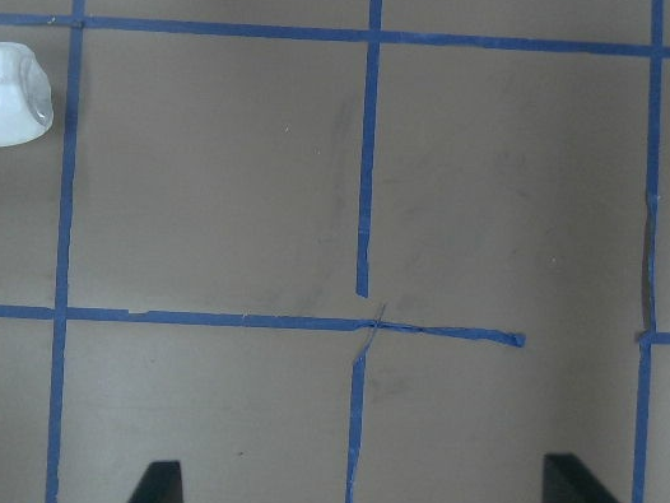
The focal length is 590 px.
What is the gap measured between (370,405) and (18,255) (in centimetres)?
30.8

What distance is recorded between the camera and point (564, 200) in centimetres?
49.4

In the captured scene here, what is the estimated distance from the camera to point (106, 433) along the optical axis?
0.466 meters

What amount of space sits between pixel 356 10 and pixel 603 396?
376mm

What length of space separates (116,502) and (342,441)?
0.187m

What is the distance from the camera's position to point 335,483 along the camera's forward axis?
18.77 inches

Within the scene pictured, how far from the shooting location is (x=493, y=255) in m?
0.490

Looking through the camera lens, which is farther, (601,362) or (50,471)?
(601,362)

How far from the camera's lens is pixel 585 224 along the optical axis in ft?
1.623

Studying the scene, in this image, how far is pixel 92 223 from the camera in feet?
1.544

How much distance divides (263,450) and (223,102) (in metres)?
0.284

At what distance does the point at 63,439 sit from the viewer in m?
0.464

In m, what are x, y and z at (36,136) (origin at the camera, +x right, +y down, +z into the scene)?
(-0.227, -0.087, 0.443)

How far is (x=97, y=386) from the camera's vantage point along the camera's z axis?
0.467 metres

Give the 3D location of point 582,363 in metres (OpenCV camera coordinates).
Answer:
(0.203, 0.092, 0.491)

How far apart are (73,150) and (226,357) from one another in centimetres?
20.8

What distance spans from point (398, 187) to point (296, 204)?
84mm

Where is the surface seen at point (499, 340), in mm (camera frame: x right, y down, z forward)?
(135, 73, 488)

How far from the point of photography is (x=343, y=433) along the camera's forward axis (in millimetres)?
478
